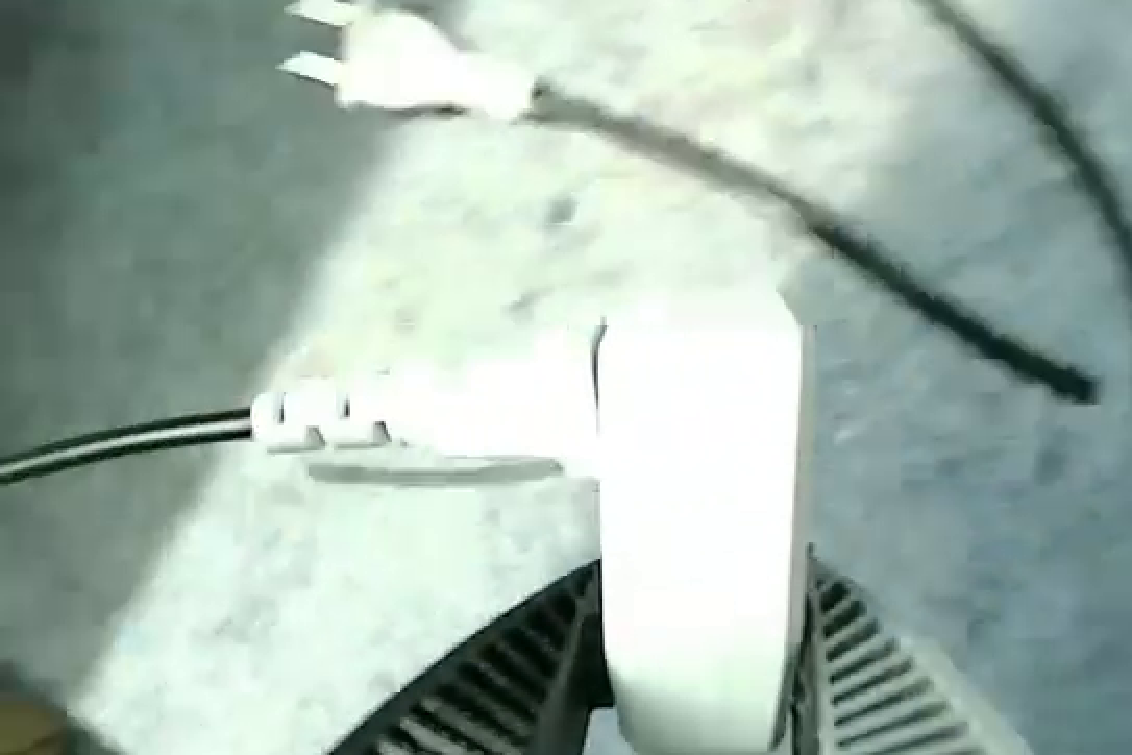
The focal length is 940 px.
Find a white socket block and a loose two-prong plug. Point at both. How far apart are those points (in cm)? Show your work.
White socket block: at (699, 439), depth ~ 10.4 cm
Loose two-prong plug: at (399, 65), depth ~ 21.1 cm
Gap across the image ~ 10.6 cm
Depth gap = 21.1 - 10.4 = 10.7 cm
Straight-line distance = sqrt(gap across the image**2 + depth gap**2) = sqrt(10.6**2 + 10.7**2) = 15.1 cm
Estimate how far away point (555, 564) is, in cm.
22.6
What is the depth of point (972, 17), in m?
0.177
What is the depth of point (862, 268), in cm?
19.3
